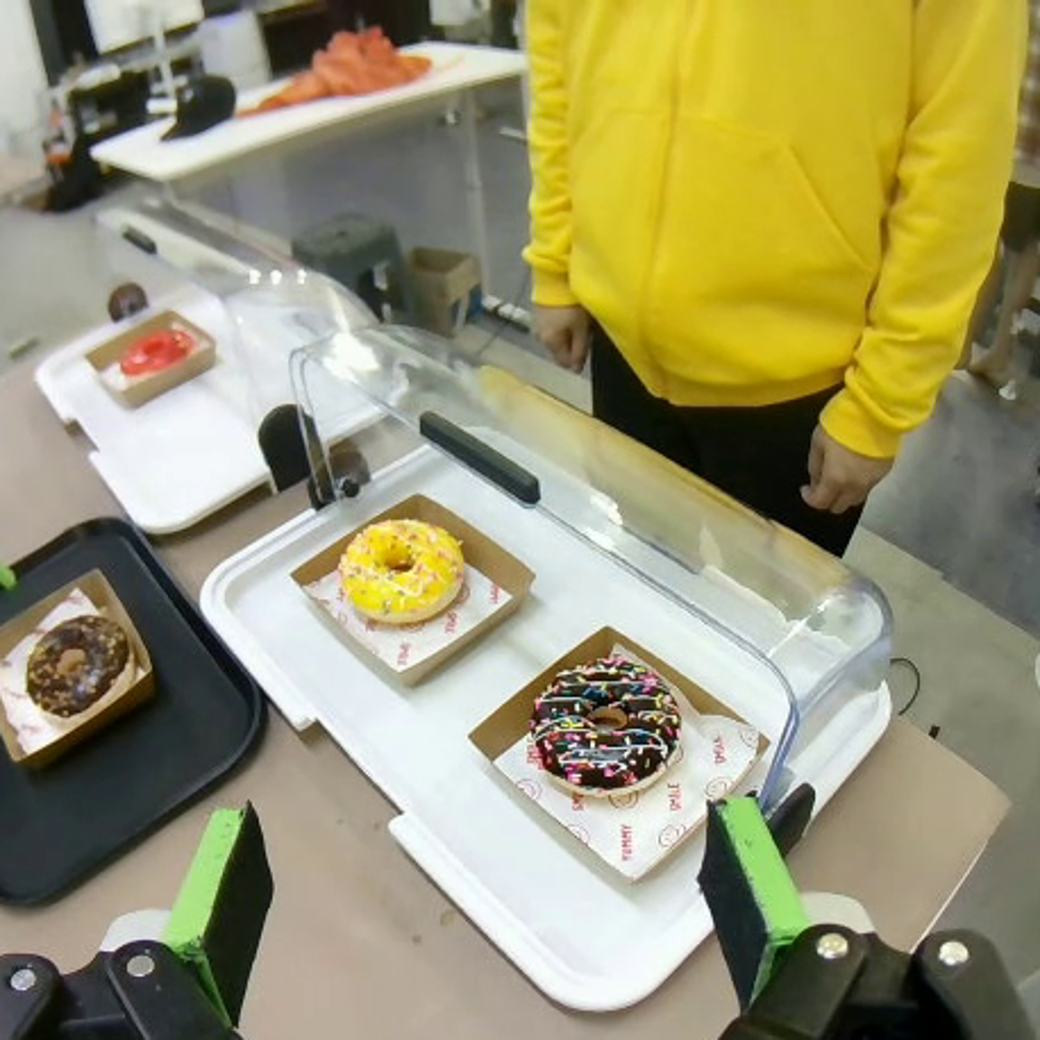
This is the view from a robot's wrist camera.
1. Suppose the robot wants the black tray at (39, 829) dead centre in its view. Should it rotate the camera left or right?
left
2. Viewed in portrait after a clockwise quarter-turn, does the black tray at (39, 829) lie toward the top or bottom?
top
